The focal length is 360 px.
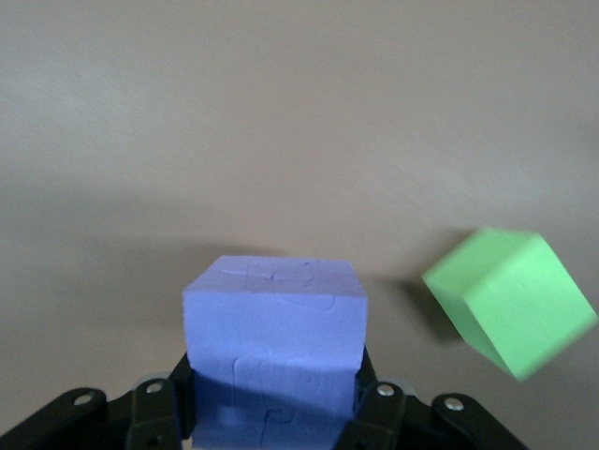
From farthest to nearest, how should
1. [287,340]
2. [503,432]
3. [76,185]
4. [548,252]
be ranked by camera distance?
[76,185], [548,252], [287,340], [503,432]

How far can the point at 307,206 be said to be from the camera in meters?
0.256

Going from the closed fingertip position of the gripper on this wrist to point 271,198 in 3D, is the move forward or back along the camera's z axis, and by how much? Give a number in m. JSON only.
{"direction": "forward", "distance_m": 0.090}

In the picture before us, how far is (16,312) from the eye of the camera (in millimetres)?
249

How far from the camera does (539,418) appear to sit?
276 millimetres

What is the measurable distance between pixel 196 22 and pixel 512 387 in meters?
0.349

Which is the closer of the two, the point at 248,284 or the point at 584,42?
the point at 248,284

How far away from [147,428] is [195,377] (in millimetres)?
41

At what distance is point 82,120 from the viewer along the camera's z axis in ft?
0.798

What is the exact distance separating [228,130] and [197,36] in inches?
2.60

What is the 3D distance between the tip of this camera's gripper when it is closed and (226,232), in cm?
11.6

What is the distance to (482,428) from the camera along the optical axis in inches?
3.75

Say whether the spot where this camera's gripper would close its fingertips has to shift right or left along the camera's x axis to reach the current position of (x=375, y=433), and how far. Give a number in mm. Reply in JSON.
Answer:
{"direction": "right", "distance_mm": 28}

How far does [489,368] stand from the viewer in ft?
0.890

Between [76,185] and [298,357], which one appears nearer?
[298,357]

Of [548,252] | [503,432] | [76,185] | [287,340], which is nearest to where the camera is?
[503,432]

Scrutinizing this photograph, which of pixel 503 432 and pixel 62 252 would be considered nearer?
pixel 503 432

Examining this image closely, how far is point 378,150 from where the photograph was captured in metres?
0.256

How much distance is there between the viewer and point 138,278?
25.3 centimetres

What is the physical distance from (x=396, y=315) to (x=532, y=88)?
0.190 meters

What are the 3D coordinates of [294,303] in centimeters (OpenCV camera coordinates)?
(-0.3, 2.3, 11.5)

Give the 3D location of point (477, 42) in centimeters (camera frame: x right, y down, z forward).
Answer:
(12.4, -13.1, 25.4)

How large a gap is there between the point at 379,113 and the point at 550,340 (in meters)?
0.177

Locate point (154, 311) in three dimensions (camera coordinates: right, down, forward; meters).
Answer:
(-0.104, 0.058, 0.254)

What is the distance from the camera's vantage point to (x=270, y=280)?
129mm

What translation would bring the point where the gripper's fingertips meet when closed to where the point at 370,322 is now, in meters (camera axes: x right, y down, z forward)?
(0.060, 0.006, 0.100)

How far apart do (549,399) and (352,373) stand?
24.8cm
